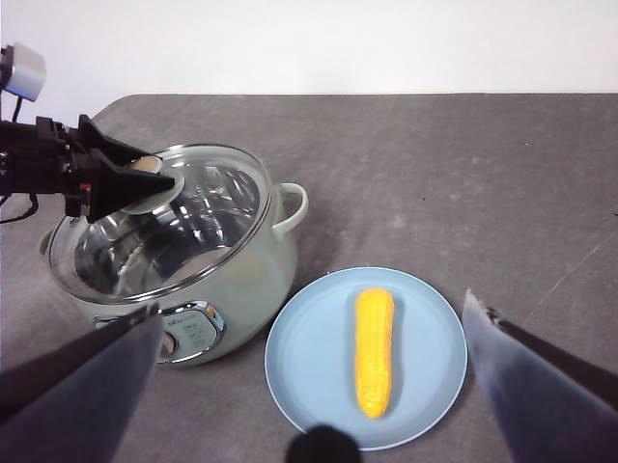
Query: The corn is the target. How far do I shift sideways and vertically to align?
A. right by 55 millimetres, down by 184 millimetres B. right by 55 millimetres, up by 184 millimetres C. left by 55 millimetres, down by 184 millimetres D. left by 55 millimetres, up by 184 millimetres
Result: A
Query: Is the plate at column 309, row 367 less than 190 millimetres away from the gripper tips or not?
A. Yes B. No
Result: B
Query: How far off are the gripper fingertips from the steamer?
A. 158 millimetres B. 598 millimetres C. 307 millimetres
Result: C
Query: Ignoring left-right and up-down, how far ahead of the fingers along the approach axis is the corn?
A. 225 millimetres B. 458 millimetres
Result: A
